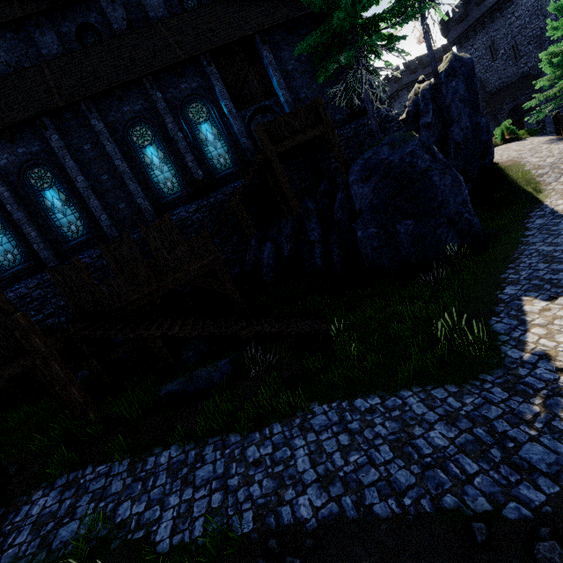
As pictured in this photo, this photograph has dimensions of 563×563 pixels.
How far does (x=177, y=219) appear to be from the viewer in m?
14.0

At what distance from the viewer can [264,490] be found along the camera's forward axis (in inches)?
213

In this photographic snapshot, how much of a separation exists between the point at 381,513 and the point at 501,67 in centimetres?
4523

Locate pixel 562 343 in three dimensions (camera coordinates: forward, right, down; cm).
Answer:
(638, 637, 140)

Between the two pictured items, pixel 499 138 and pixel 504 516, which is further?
pixel 499 138

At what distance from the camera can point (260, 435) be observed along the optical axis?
6.88m

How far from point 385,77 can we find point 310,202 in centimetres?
4494

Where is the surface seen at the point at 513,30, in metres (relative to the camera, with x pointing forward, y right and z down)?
(29.25, 24.09, -26.10)

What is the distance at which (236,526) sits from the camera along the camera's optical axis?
4.91 m

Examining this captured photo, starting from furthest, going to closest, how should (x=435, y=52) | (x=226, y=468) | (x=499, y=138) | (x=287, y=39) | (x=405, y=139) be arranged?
(x=435, y=52) → (x=499, y=138) → (x=287, y=39) → (x=405, y=139) → (x=226, y=468)

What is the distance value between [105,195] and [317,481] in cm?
1486

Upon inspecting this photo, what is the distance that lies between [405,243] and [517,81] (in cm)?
3352

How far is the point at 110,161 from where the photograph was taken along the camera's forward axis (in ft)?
44.7

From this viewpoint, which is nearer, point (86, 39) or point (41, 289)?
point (41, 289)

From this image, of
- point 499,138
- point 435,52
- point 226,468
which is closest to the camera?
point 226,468

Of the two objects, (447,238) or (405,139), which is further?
(447,238)

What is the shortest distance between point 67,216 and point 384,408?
15712mm

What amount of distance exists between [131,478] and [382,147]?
14.0m

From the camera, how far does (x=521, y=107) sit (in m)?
32.7

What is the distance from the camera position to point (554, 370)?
19.2 ft

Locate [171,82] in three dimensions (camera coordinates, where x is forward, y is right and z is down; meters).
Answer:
(13.87, -5.40, -9.82)

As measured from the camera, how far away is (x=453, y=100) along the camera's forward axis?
14516 millimetres

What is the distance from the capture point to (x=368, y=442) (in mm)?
5797
